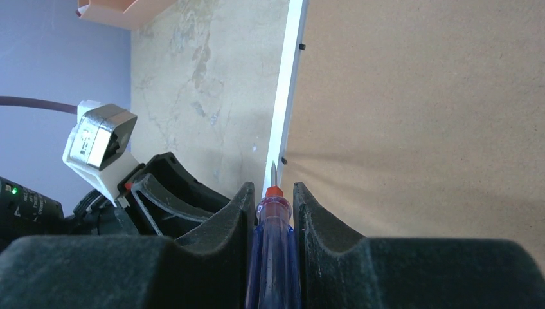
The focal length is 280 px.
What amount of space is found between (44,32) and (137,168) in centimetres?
43.5

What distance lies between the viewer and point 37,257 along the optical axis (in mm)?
33

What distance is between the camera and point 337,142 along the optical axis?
212mm

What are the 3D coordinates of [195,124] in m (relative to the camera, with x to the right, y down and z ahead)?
(-0.114, -0.048, 0.385)

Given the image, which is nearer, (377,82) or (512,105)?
(512,105)

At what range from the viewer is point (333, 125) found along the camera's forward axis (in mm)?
213

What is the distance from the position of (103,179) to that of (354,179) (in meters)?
0.190

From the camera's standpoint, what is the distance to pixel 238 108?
310mm

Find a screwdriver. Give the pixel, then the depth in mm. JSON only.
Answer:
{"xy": [272, 258], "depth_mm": 116}

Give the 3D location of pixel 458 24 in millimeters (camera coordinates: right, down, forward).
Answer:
(99, -74, 151)

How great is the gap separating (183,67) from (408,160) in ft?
1.113

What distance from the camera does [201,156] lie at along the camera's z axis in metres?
0.379

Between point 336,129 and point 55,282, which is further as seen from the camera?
point 336,129

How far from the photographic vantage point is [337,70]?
0.207 meters

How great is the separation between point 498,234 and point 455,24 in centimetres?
11.5

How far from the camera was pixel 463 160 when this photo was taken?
15.3cm

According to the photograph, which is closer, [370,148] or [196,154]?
[370,148]

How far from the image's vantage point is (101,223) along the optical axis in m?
0.234
